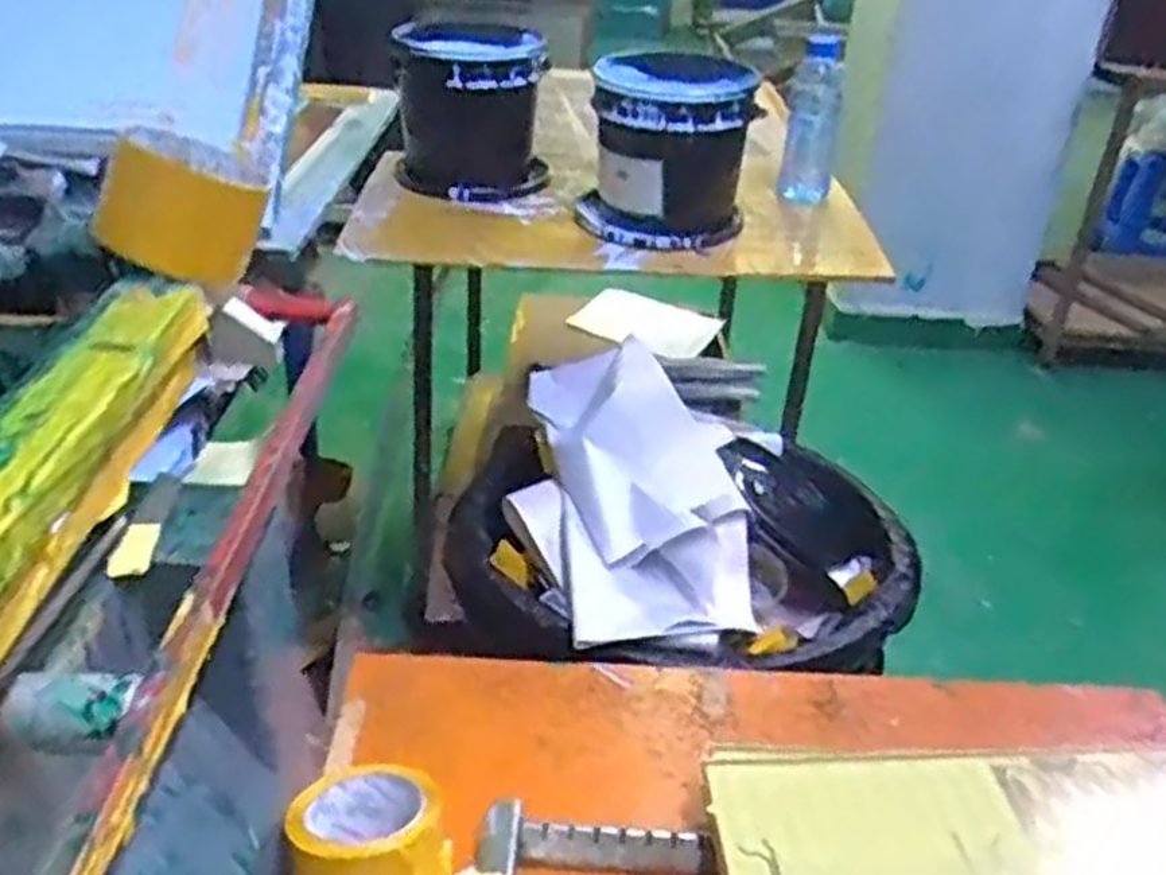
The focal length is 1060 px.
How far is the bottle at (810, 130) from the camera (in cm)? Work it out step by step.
Edge pixels: (822, 33), (801, 205)
Physical span ≈ 23.7 cm
Span in pixels = √((822 − 801)² + (205 − 33)²) = 173 px
Depth = focal length × physical span / span in pixels = 1060 × 23.7 / 173 = 145.2 cm
